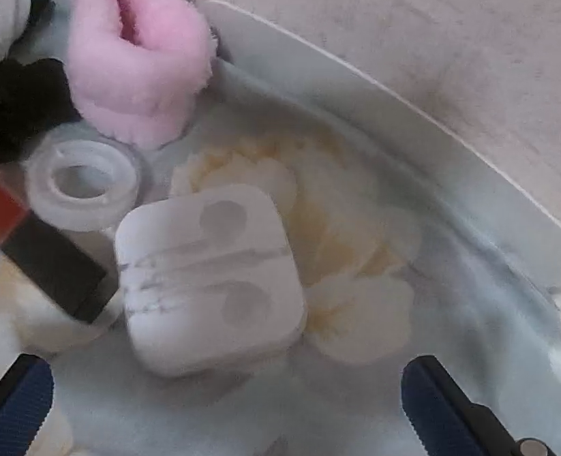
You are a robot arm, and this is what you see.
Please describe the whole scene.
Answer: A rounded white case sits on a pale blue-grey surface with a cream and yellow flower pattern, next to a raised pale edge. To its left are a translucent white ring, a red and black object and a fluffy pink item. Two dark gripper fingers show at the bottom of the view.
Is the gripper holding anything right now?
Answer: No, its fingers are apart and there is nothing held between them.
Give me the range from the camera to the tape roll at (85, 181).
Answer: Somewhere near 14 cm.
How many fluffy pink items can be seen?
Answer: Just one.
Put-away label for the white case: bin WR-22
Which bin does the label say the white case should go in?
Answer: Bin WR-22.
